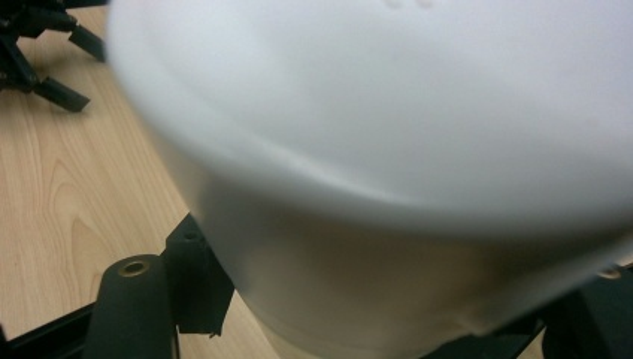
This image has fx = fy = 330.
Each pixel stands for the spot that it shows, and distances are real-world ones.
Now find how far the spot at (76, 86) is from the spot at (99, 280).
Between the spot at (99, 280) and the spot at (76, 86), the distance is 0.249 m.
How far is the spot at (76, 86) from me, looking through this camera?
In camera coordinates, the spot at (76, 86) has a depth of 0.367 m.
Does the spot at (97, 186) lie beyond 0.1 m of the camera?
yes
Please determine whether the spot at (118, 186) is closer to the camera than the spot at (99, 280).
no
